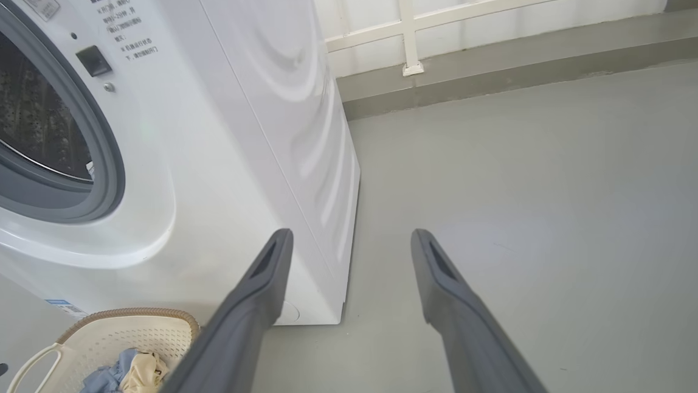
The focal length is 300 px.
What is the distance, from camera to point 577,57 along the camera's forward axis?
0.782 meters

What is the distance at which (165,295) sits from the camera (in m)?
0.447

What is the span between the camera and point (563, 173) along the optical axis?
591 mm

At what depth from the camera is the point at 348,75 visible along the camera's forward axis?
39.65 inches

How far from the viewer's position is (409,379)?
39.8cm

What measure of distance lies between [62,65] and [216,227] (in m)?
0.195

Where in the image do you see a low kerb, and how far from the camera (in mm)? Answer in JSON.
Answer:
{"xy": [417, 91], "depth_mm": 855}

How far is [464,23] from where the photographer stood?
912 millimetres

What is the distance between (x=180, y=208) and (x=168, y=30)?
0.180 m

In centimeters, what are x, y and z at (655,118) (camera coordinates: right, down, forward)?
(66.9, -16.9, 63.4)

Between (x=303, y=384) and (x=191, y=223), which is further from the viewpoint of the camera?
(x=303, y=384)

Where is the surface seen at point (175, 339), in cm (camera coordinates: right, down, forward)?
(-28.2, 23.4, 47.6)

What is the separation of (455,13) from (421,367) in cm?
86.4

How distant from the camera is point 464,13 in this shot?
81.1 centimetres

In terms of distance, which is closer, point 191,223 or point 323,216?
point 191,223

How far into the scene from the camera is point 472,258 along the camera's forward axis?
1.666 ft

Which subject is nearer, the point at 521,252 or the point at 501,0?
the point at 521,252

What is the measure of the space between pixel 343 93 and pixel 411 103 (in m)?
0.208
